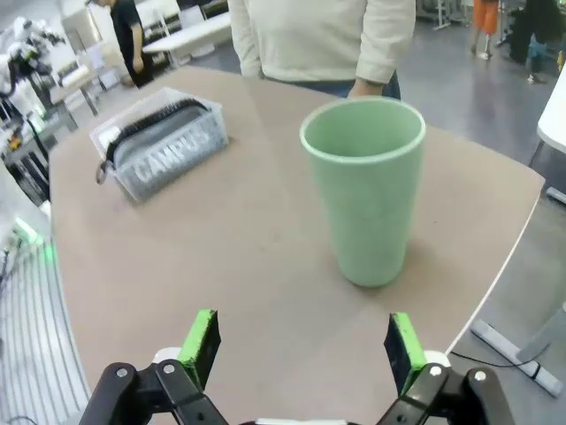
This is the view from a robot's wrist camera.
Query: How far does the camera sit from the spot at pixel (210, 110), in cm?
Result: 56.7 cm, roughly.
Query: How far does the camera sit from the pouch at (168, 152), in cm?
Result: 54.5 cm, roughly.
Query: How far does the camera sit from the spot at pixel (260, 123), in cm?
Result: 62.2 cm, roughly.
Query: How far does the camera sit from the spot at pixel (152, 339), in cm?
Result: 35.6 cm, roughly.
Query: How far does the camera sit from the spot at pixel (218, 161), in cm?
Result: 58.0 cm, roughly.
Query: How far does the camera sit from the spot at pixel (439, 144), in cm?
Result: 39.2 cm, roughly.
